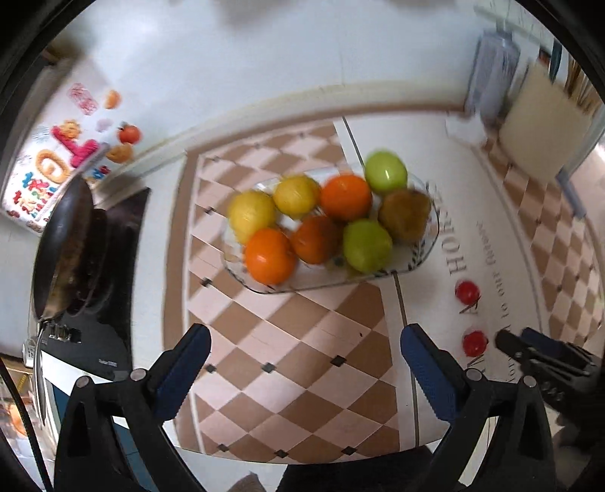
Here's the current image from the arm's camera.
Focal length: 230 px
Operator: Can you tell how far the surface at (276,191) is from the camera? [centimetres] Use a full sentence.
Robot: Along the camera's viewing axis, the surface at (276,191) is 26.9 centimeters out.
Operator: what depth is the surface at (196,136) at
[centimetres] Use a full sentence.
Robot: Relative to the camera, the surface at (196,136) sits at a depth of 39.0 centimeters.
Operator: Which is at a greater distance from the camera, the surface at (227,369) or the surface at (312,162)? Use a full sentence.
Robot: Of the surface at (227,369) and the surface at (312,162), the one with the larger depth is the surface at (312,162).
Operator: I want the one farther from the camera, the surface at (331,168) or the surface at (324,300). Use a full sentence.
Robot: Seen from the camera, of the surface at (331,168) and the surface at (324,300) the further one is the surface at (331,168).
